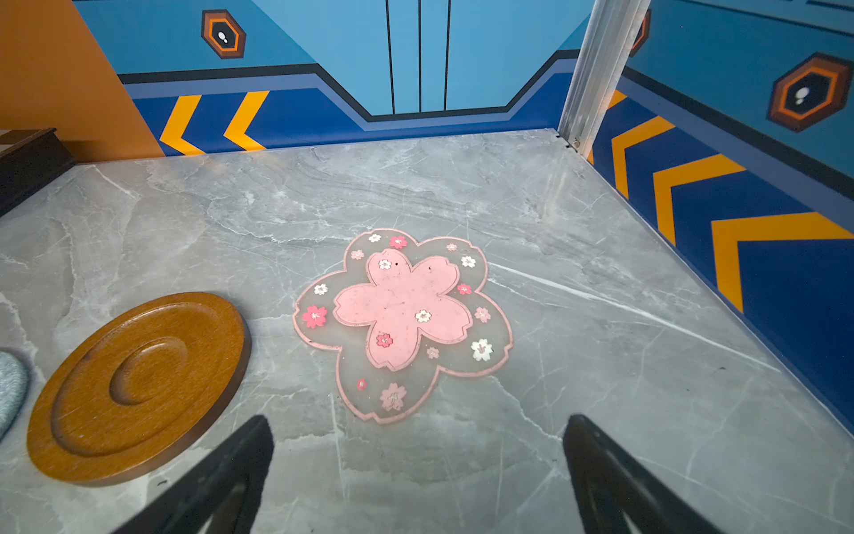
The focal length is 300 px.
If the camera had to dodge the wooden disc, which way should it dodge, left or right? Right.
If you stood opposite the camera facing the lens, which side is the wooden disc on, left or right? Right.
